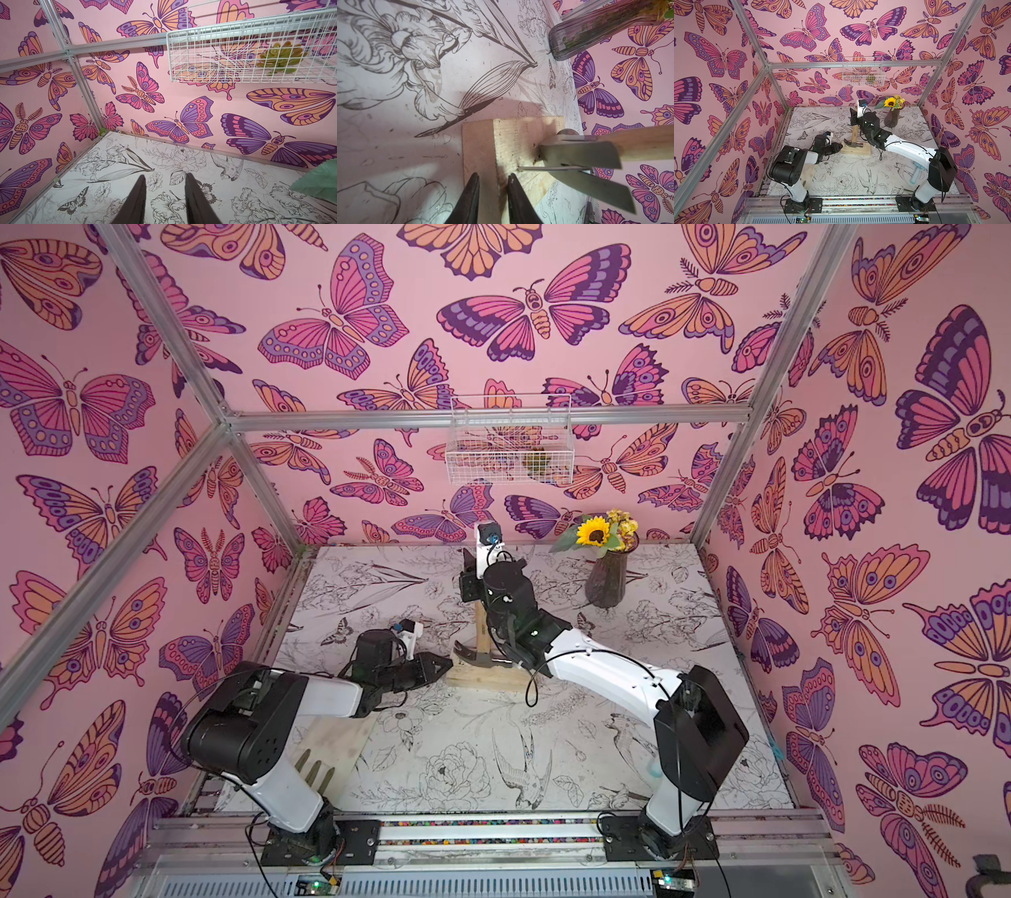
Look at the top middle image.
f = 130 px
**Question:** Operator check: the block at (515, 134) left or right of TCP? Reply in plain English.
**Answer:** right

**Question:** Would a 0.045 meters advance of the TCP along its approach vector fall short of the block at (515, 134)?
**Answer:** No.

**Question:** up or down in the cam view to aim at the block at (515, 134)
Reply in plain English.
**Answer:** Up, in the image.

